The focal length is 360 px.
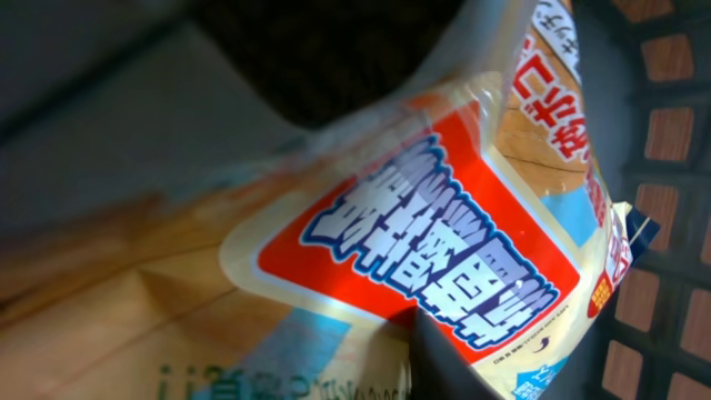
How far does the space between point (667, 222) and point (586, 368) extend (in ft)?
0.249

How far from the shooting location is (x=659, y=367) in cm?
13.8

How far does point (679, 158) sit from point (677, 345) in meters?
0.069

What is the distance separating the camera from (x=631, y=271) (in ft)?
0.469

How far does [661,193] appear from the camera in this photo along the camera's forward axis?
0.429ft

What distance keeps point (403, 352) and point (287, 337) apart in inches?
1.01

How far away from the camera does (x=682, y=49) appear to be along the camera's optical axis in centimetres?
11.3

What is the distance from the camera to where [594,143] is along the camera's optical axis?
14.1 centimetres

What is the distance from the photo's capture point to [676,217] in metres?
0.128

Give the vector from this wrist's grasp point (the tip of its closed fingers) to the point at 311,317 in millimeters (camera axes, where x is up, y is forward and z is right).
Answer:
(10, -22, -8)

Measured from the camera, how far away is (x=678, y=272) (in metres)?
0.129

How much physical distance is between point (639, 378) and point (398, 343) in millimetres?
131

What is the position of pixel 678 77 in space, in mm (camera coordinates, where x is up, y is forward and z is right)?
(41, 118, 106)

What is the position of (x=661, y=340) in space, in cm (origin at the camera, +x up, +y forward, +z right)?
(-5.3, 13.6, 11.7)

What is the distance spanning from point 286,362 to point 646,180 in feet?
0.472

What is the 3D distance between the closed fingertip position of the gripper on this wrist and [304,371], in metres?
0.026

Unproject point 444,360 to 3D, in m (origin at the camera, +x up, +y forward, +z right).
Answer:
(-0.029, 0.066, 0.016)

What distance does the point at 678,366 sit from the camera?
0.435 ft

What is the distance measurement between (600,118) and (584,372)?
114 mm

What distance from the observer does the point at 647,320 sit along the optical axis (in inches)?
5.51
